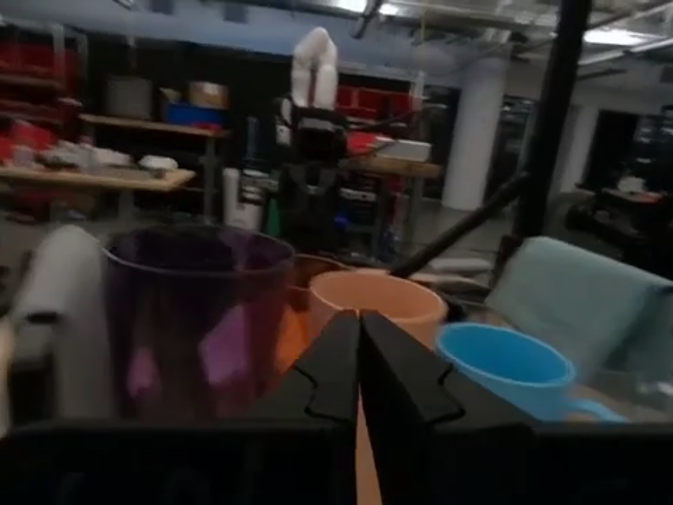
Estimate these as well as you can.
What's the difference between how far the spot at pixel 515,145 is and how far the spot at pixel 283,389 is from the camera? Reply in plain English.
Roughly 5.39m.
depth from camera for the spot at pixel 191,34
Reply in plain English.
Somewhere near 4.70m.
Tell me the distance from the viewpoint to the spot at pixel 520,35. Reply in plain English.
Close to 5.08m.
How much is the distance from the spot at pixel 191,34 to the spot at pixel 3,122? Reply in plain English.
2.11m or so.
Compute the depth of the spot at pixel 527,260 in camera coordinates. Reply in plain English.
0.44m from the camera.
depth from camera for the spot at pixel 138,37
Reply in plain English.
The camera is 4.54m from the spot at pixel 138,37.
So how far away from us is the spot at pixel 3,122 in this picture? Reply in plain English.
That's 4.48m.
